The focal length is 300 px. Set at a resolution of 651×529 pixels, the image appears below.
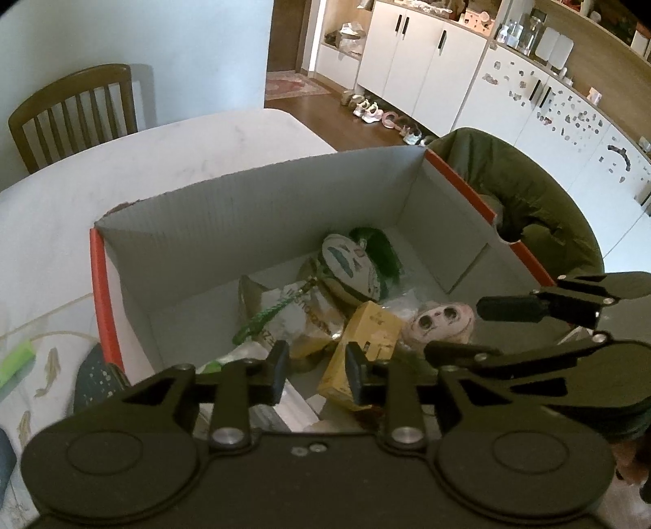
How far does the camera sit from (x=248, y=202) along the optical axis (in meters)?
0.197

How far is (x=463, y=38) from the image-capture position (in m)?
1.166

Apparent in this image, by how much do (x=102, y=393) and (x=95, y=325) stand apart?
61 millimetres

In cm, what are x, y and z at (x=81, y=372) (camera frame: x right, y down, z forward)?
(-19.2, 7.3, 18.1)

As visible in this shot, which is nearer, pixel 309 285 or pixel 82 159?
pixel 309 285

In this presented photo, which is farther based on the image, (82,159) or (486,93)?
(486,93)

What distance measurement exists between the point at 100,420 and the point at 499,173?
667 millimetres

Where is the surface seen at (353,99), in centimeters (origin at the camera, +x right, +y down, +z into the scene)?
(24.8, -137.1, 199.7)

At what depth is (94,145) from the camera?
2.358ft

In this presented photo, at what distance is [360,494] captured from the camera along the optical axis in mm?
45

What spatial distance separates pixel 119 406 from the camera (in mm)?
64

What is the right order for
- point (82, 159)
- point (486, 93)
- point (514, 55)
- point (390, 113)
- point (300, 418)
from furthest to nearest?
point (390, 113), point (486, 93), point (514, 55), point (82, 159), point (300, 418)

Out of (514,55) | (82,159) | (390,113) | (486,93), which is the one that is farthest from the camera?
(390,113)

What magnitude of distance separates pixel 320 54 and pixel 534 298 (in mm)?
2887

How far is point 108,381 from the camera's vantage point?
0.604 feet

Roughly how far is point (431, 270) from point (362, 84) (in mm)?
2269

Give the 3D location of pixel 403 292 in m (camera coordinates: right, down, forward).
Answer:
(0.075, 0.010, 0.267)

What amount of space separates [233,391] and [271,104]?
2.343 meters

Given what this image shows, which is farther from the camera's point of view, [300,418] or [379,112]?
[379,112]

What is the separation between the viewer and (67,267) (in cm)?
22.6

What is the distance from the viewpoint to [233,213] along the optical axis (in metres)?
0.197

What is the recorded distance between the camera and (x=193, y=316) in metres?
0.235

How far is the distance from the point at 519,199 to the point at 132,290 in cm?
63.1
